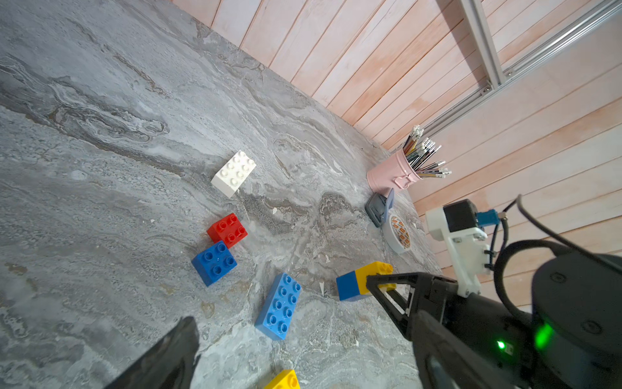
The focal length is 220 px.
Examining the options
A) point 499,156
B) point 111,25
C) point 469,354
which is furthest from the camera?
point 499,156

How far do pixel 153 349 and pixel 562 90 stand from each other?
955 millimetres

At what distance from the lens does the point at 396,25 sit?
20.14 inches

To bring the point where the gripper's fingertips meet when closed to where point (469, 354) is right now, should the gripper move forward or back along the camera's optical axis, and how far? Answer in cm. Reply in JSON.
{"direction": "back", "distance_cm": 2.7}

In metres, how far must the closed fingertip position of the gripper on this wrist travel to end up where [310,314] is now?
0.223

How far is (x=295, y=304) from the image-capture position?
10.37 inches

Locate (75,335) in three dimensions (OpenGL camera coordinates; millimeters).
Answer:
(-168, -93, -158)

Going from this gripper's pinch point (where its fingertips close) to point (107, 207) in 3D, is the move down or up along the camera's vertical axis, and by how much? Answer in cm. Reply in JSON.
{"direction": "up", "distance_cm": 4.3}

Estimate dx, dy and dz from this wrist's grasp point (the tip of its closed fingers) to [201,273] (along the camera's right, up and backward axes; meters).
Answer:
(-0.108, -0.022, -0.130)

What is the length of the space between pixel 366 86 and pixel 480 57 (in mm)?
335

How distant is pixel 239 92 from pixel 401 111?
55.2 centimetres

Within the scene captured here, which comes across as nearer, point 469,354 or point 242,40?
point 469,354

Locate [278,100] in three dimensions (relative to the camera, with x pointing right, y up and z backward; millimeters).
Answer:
(-60, 204, -483)

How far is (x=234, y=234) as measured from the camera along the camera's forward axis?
25.6 centimetres

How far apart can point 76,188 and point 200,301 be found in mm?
148

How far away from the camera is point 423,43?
558mm

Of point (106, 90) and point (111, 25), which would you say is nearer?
point (106, 90)

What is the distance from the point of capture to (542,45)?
1.986 feet

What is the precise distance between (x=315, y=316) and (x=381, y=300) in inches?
3.66

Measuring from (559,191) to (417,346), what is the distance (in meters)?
0.776

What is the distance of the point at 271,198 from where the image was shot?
1.129 ft

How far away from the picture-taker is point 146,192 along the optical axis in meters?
0.232

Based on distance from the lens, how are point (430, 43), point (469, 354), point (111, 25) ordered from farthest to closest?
1. point (430, 43)
2. point (111, 25)
3. point (469, 354)

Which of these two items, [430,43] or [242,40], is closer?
[242,40]

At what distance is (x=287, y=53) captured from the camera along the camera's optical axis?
0.509 metres

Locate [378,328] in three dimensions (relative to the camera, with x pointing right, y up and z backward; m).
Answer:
(0.124, -0.206, -0.369)

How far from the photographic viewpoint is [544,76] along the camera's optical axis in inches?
24.19
